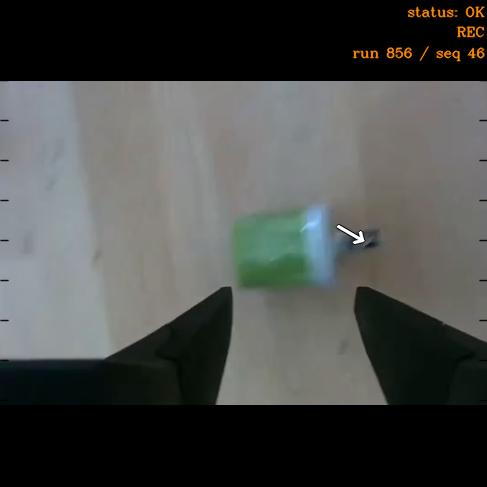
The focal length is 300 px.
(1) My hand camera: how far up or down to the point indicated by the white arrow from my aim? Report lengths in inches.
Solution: 0.7in up
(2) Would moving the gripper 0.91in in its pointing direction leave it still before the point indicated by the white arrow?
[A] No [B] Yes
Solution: [A]
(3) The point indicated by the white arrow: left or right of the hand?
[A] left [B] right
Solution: [B]
